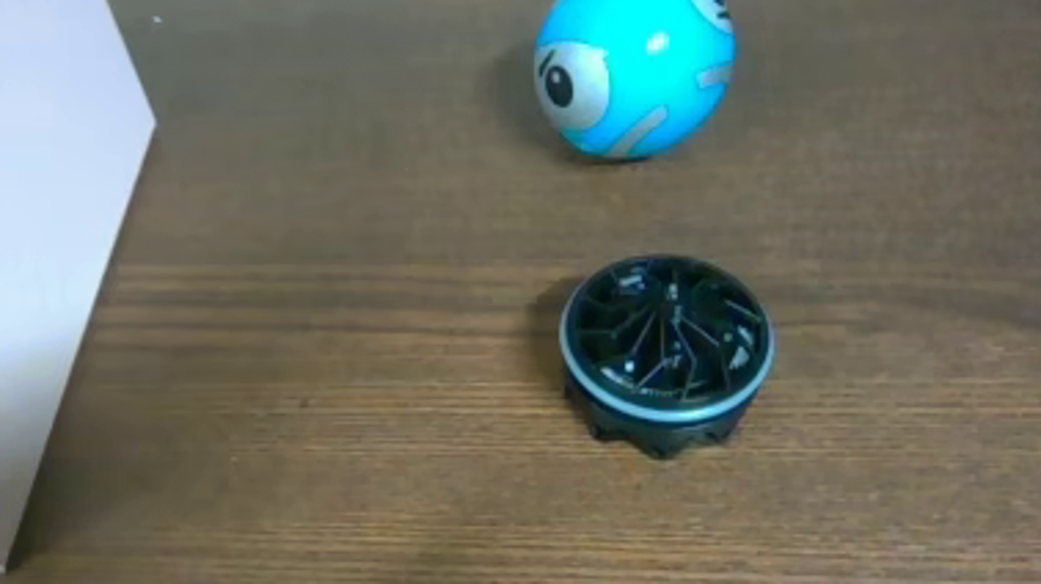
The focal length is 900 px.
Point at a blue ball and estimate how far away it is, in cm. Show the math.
Pixel: (634, 53)
Endpoints: (540, 102), (725, 10)
Size in the image = sqrt((725 - 540)**2 + (102 - 10)**2) = 207 px
True size ~ 5.8 cm
Distance = focal length * true size / size in the image = 900 * 5.8 / 207 = 25.2 cm
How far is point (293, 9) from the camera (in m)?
0.383
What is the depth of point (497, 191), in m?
0.300
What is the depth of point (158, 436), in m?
0.258
